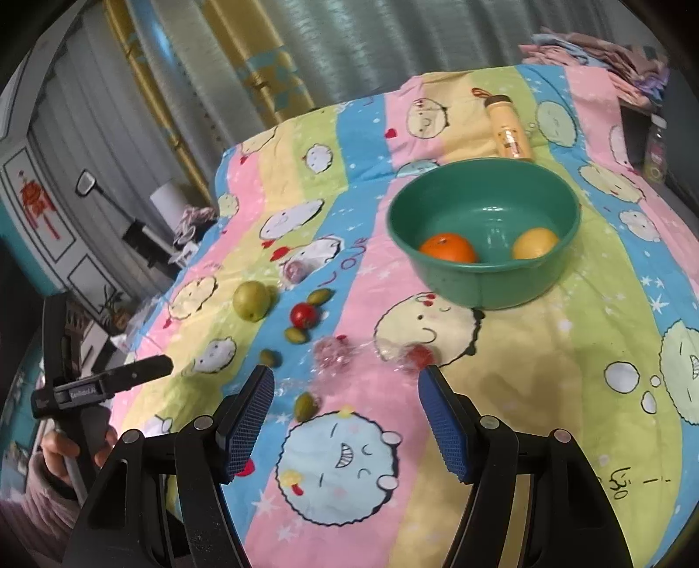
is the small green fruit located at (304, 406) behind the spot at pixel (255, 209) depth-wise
no

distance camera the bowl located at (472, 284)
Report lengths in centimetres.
20.2 cm

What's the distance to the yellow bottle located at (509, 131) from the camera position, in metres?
0.355 m

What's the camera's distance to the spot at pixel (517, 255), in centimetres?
21.8 cm

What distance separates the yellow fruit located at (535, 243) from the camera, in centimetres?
19.7 cm

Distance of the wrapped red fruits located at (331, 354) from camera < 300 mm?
yes

